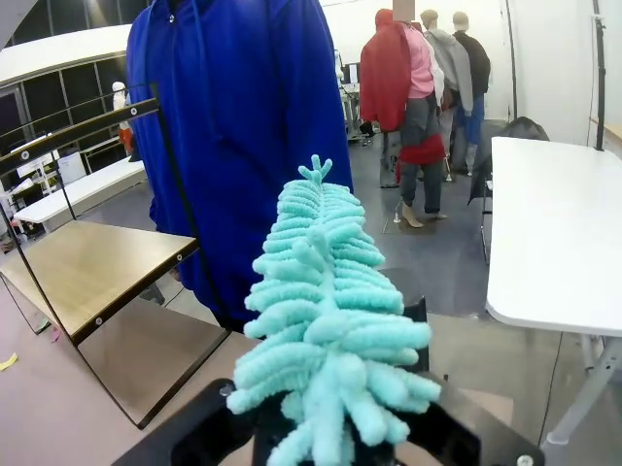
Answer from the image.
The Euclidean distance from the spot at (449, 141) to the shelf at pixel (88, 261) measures 3.0 meters.
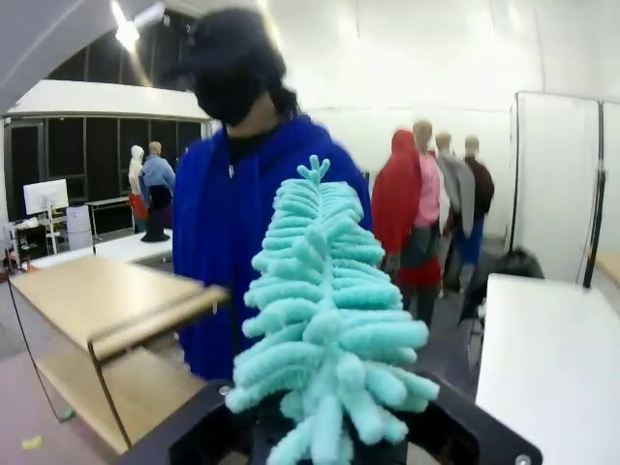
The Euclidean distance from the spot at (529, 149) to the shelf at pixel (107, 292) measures 3.7 meters.
